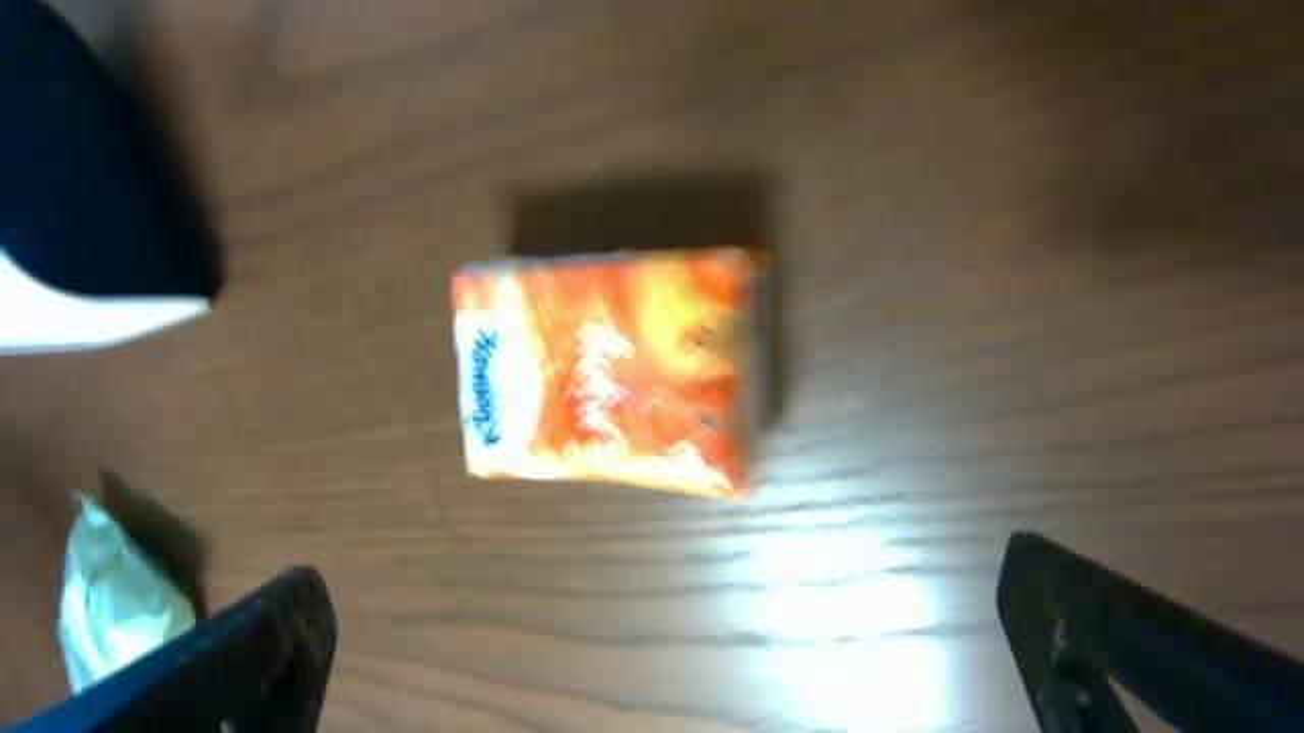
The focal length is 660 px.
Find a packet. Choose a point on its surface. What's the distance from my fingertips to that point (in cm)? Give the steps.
Where the fingertips would meet: at (644, 606), depth ≈ 9.5 cm
Packet: at (608, 375), depth ≈ 14.9 cm
Ahead = object depth − fingertip depth = 14.9 − 9.5 = 5.4 cm
Right of the fingertips ≈ -0.8 cm
Down from the fingertips ≈ -3.2 cm
Straight-line distance = √(ahead² + right² + down²) = √(5.4² + (-0.8)² + (-3.2)²) = 6.3 cm
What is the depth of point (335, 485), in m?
0.246
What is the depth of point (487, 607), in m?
0.231
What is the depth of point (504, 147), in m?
0.178
